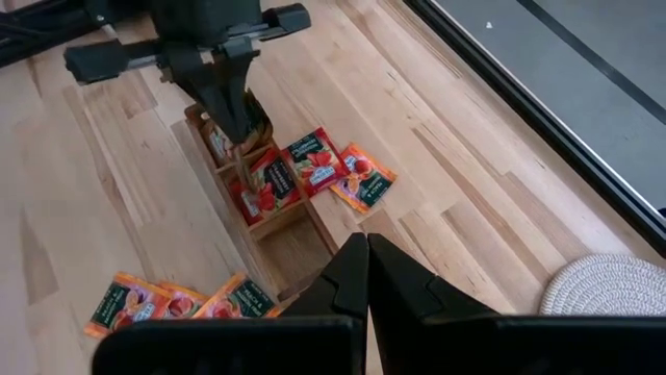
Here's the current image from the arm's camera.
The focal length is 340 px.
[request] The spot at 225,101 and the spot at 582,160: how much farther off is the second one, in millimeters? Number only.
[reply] 139
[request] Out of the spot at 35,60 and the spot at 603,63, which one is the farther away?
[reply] spot at 603,63
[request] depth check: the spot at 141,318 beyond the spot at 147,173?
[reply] no
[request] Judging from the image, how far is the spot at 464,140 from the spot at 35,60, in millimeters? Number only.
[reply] 619
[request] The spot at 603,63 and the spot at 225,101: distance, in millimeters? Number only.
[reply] 1984
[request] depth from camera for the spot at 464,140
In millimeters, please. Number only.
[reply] 445
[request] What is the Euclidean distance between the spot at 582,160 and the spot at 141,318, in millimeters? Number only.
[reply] 542
